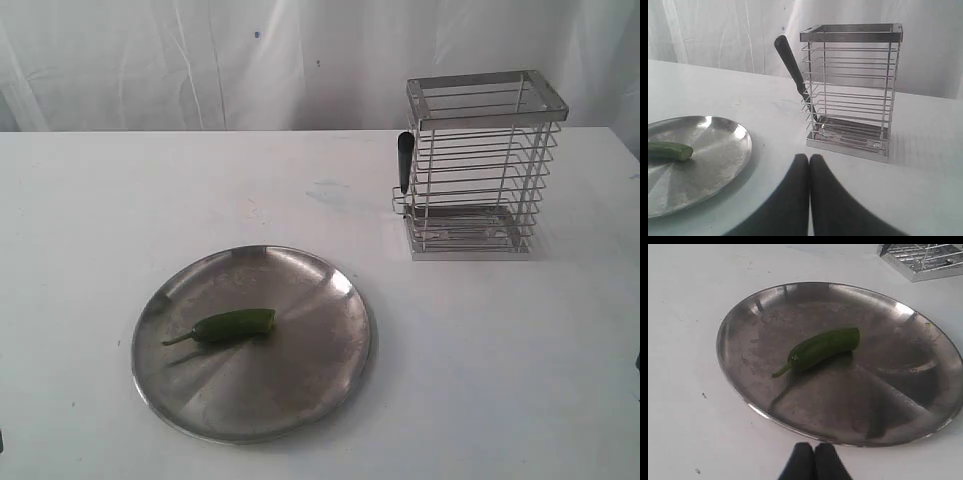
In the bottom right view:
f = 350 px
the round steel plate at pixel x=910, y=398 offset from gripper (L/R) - 9.3 cm right
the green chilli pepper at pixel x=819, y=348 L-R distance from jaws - 0.9 cm right
